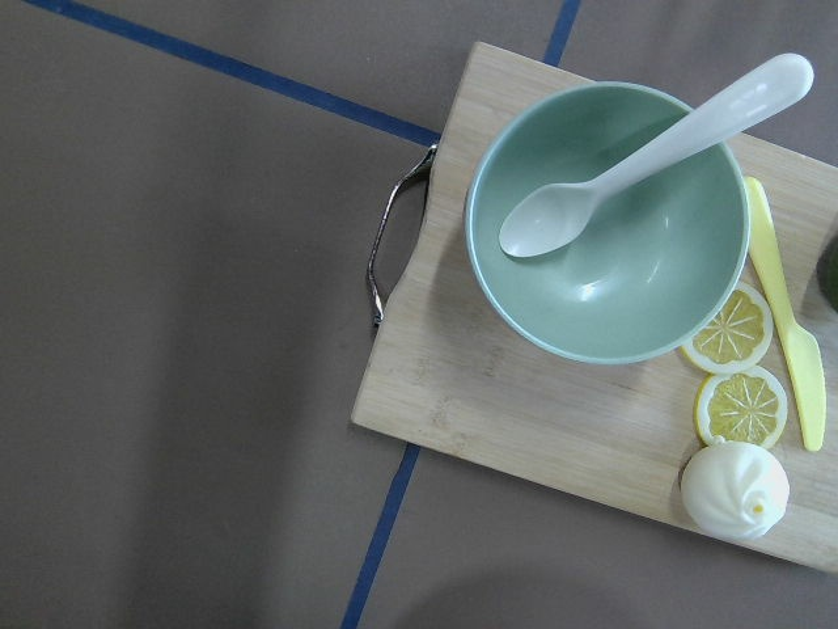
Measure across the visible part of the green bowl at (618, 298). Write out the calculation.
True span ≈ 13.5 cm
Opposite edges: (512, 123), (702, 326)
Apparent span = √((702 - 512)² + (326 - 123)²) = 278 px
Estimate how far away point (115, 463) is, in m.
0.368
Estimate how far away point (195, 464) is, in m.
0.370
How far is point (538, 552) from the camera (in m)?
0.382
